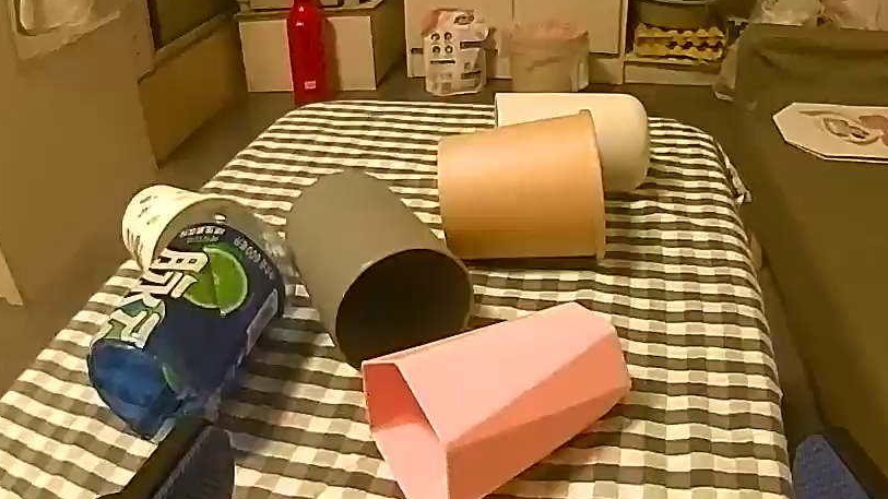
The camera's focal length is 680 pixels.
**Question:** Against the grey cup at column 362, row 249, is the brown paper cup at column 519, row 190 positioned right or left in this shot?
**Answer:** right

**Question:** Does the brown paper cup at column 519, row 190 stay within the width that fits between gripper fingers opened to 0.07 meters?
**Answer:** No

